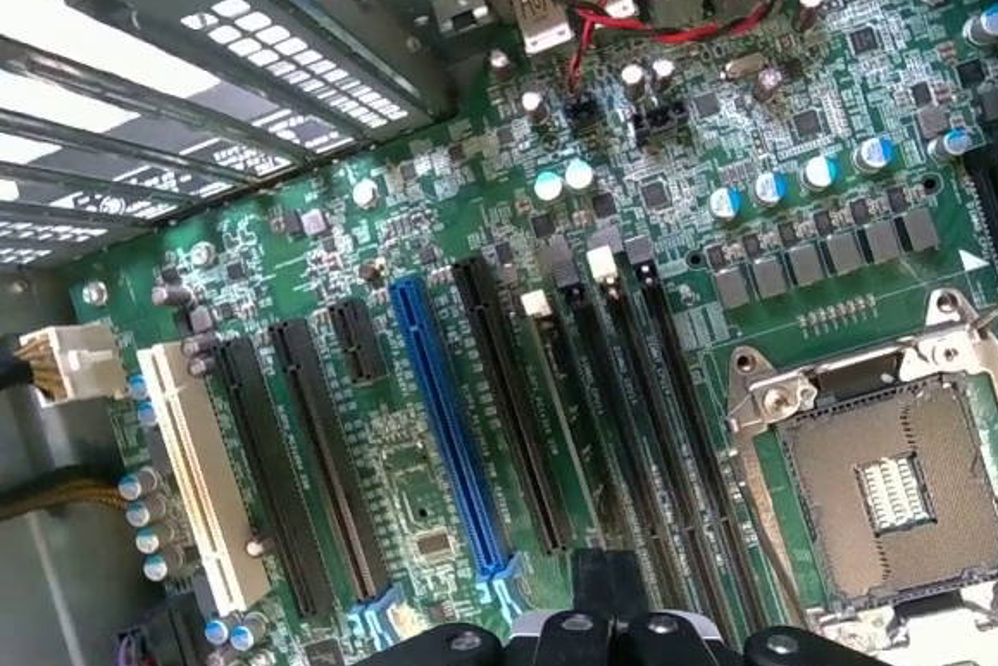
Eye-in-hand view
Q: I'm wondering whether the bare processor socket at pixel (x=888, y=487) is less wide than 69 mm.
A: yes
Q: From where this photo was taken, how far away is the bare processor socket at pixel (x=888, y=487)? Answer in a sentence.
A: The bare processor socket at pixel (x=888, y=487) sits about 191 mm away.
